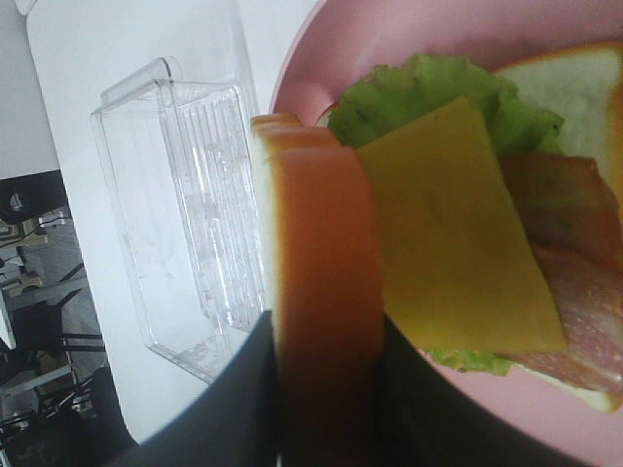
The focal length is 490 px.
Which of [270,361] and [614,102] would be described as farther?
[614,102]

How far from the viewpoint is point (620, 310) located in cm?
12.7

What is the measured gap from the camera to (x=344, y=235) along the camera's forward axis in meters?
0.081

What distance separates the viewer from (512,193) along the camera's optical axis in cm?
14.3

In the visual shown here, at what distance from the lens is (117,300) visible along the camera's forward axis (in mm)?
604

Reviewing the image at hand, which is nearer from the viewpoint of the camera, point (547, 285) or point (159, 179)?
point (547, 285)

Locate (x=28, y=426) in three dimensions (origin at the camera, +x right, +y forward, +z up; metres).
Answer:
(-1.233, 2.140, -0.921)

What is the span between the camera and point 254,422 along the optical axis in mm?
72

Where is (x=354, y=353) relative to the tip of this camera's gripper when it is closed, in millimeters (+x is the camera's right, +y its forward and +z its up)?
(7, -37, 8)

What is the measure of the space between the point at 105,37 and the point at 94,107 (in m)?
0.089

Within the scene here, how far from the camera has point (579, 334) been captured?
0.448ft

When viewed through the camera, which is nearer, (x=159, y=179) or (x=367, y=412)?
(x=367, y=412)

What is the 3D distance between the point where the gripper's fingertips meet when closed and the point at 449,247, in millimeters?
58

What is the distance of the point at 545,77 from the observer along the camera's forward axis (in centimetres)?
13.9

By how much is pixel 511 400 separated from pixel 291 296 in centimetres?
15.3

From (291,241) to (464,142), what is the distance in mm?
85

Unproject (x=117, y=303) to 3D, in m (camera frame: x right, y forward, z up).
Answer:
(-0.241, 0.607, -0.109)

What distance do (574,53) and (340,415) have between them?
0.375 feet

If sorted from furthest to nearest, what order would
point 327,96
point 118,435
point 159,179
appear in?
point 118,435 → point 159,179 → point 327,96

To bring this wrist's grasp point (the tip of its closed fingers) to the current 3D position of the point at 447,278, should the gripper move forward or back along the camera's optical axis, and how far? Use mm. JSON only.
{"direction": "forward", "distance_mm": 36}

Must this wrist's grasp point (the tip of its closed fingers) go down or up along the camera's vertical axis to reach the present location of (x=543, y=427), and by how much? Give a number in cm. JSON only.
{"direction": "down", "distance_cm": 4.8}

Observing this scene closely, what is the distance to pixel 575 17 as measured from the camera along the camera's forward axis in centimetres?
14.3

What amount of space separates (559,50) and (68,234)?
393.0 centimetres

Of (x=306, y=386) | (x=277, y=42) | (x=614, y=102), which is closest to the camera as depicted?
(x=306, y=386)

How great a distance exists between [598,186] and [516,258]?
0.099ft

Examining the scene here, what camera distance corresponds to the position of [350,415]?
84 millimetres

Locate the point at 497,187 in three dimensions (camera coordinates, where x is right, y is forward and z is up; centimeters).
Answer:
(5.5, 14.3, 0.8)
